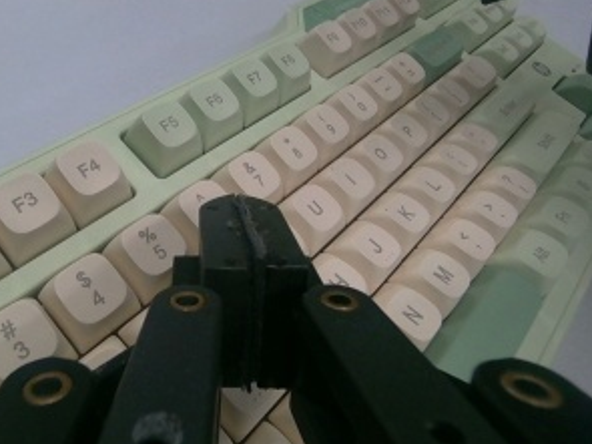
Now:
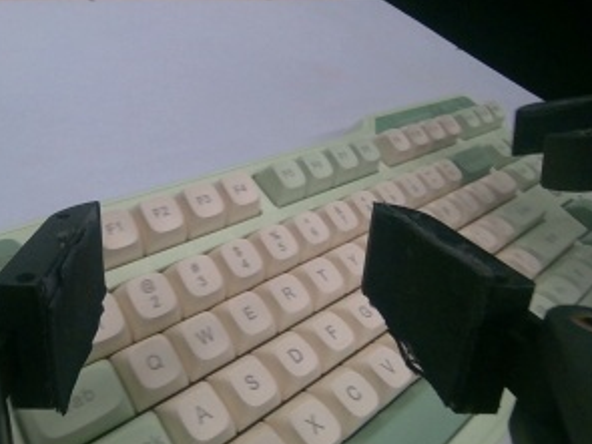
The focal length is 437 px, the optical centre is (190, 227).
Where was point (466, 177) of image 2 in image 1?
[430, 75]
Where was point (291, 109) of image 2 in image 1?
[200, 12]
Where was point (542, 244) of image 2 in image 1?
[534, 152]
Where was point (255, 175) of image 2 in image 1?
[124, 134]
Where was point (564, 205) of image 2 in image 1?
[556, 87]
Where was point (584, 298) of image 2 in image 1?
[591, 221]
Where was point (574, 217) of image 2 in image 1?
[570, 103]
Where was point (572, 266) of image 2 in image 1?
[574, 176]
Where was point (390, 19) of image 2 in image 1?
out of view
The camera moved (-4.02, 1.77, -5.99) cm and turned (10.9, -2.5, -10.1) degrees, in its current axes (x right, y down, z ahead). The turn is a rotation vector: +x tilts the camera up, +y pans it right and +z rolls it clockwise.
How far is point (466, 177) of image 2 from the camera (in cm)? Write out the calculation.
Same point in image 1: (430, 75)
Lens distortion: small
Corrected for the turn = (430, 75) rotated by (-10.9, 2.5, 10.1) degrees = (461, 205)
Disparity in y = 205 - 177 = 28 px
Pixels from centre = 205 - 227 = -22 px
Depth = (focal length * move down - pixels from centre * move ahead) / disparity = (437 * 1.77 - (-22) * (-5.99)) / 28 = (773.49 - 131.78) / 28 = 641.71 / 28 = 22.9 cm
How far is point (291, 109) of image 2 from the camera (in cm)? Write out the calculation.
Same point in image 1: (200, 12)
Lens distortion: small
Corrected for the turn = (200, 12) rotated by (-10.9, 2.5, 10.1) degrees = (246, 113)
Disparity in x = 246 - 291 = -45 px
Pixels from centre = 246 - 190 = 56 px
Depth = (focal length * move right - pixels from centre * move ahead) / disparity = (437 * (-4.02) - 56 * (-5.99)) / (-45) = (-1756.74 - (-335.44)) / (-45) = -1421.3 / (-45) = 31.6 cm
